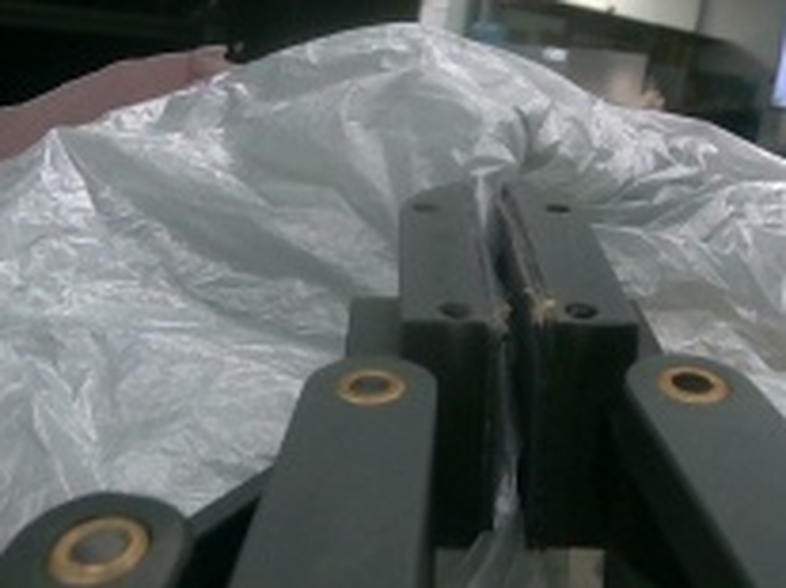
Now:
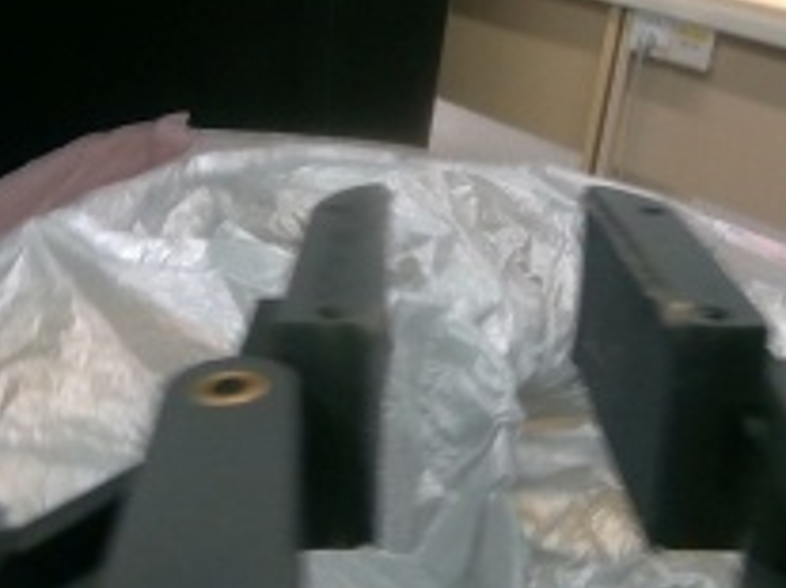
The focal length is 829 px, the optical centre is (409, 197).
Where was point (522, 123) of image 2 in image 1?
hidden
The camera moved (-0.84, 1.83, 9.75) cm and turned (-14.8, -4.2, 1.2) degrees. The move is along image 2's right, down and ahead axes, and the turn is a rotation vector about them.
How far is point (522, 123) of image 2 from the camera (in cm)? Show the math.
Match in image 1: hidden, so can't triangulate
Estimated depth ≈ 187.1 cm
